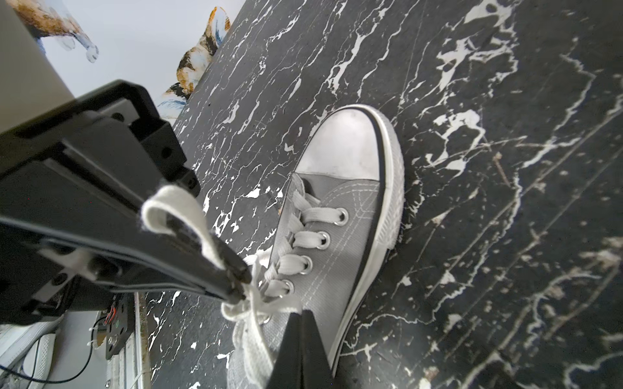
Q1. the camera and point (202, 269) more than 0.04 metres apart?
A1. Yes.

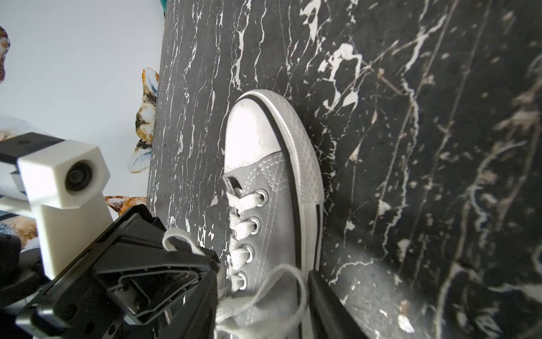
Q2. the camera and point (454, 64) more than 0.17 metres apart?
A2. No.

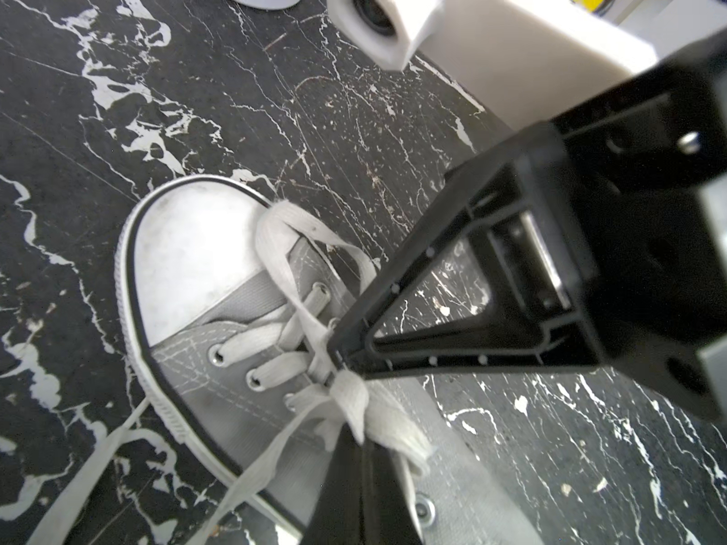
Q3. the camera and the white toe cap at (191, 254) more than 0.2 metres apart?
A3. No.

